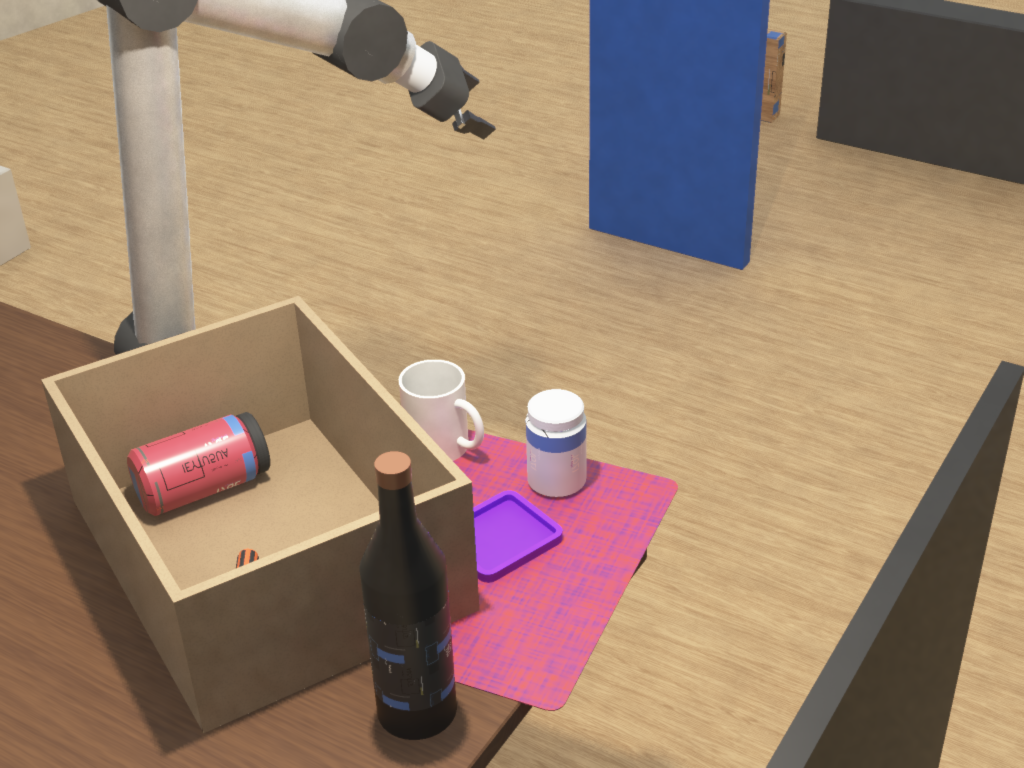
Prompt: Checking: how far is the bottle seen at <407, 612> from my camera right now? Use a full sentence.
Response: Seen from the camera, the bottle seen at <407, 612> lies at a depth of 1.25 m.

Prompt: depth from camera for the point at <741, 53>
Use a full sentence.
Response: From the lens, the point at <741, 53> is about 3.17 m away.

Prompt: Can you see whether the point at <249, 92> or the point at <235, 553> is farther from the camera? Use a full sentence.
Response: Comparing how far the point at <249, 92> and the point at <235, 553> are from the camera, the farther is the point at <249, 92>.

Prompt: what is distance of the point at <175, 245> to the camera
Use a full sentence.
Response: Seen from the camera, the point at <175, 245> lies at a depth of 1.60 m.

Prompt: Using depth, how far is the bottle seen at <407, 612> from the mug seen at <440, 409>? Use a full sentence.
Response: A straight line from the bottle seen at <407, 612> to the mug seen at <440, 409> would be 0.42 m long.

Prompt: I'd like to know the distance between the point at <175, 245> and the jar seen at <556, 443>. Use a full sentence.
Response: The jar seen at <556, 443> lies at a distance from the point at <175, 245> of about 0.47 m.

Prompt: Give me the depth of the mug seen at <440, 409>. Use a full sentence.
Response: The mug seen at <440, 409> lies at roughly 1.63 m from the camera.

